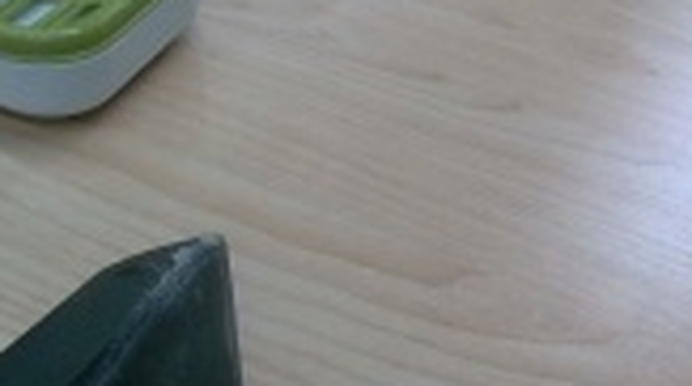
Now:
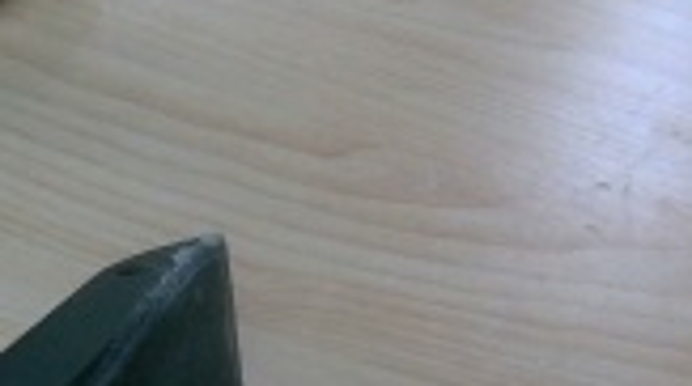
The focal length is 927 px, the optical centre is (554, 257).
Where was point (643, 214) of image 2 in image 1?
out of view
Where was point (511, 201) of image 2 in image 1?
[619, 337]
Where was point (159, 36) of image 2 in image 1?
[264, 147]
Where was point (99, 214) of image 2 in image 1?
hidden
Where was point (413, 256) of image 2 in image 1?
out of view
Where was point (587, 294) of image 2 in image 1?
out of view
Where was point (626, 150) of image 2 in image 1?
out of view
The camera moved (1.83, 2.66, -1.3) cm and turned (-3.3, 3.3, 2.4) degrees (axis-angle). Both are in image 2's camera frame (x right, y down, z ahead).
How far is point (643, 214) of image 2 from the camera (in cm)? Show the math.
Match in image 1: out of view, so can't triangulate
Depth by eye ≈ 31.8 cm
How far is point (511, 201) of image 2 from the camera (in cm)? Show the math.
Match in image 1: (619, 337)
Lens distortion: small
Without the rotation = (619, 337) rotated by (3.3, -3.3, -2.4) degrees = (568, 282)
Parallax in y = 282 - 201 = 81 px
Pixels from centre = 282 - 257 = 25 px
Depth = (focal length * move down - pixels from centre * move ahead) / parallax = (927 * 2.66 - 25 * (-1.3)) / 81 = (2465.82 - (-32.5)) / 81 = 2498.32 / 81 = 30.8 cm
